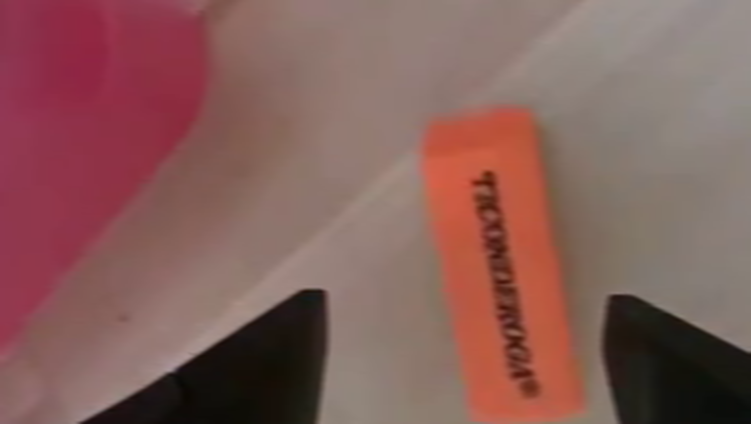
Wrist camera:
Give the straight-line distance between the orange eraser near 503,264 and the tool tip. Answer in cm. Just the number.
2.1
